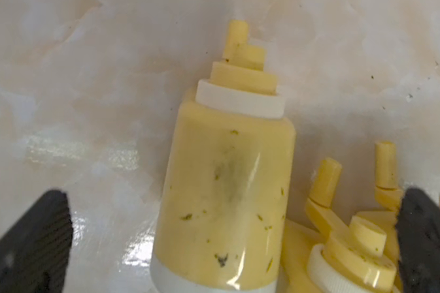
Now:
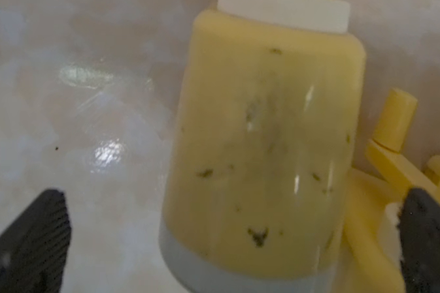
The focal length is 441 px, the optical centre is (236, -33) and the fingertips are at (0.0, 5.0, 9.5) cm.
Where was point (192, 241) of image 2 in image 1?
[175, 266]
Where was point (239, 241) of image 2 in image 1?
[209, 263]
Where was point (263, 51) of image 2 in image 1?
[226, 132]
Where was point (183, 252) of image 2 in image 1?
[169, 274]
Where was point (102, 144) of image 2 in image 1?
[95, 207]
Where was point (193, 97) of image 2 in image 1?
[178, 163]
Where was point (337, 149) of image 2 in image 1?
[275, 199]
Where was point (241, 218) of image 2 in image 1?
[210, 247]
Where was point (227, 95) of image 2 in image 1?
[202, 162]
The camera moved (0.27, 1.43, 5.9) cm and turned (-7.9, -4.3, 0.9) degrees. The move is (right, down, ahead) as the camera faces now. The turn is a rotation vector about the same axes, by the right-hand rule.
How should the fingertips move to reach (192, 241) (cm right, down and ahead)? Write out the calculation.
In image 1: (175, 266)
Lens distortion: small, but non-square pixels can throw off triangulation
Depth ≈ 9.9 cm
Right of the camera ≈ -1.0 cm
Down from the camera ≈ 5.8 cm
From the fingertips = (right, down, depth) - fingertips = (-1.0, 5.8, 9.9) - (0.0, 5.0, 9.5) = (-1.0, 0.8, 0.4) cm
Is that point where the fingertips would close? yes
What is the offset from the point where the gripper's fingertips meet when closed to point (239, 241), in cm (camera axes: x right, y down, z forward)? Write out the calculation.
In image 1: (209, 263)
Lens distortion: small, but non-square pixels can throw off triangulation
Depth ≈ 9.6 cm
Right of the camera ≈ 0.1 cm
Down from the camera ≈ 5.6 cm
From the fingertips = (right, down, depth) - fingertips = (0.1, 5.6, 9.6) - (0.0, 5.0, 9.5) = (0.1, 0.6, 0.1) cm
Is that point where the fingertips would close? yes
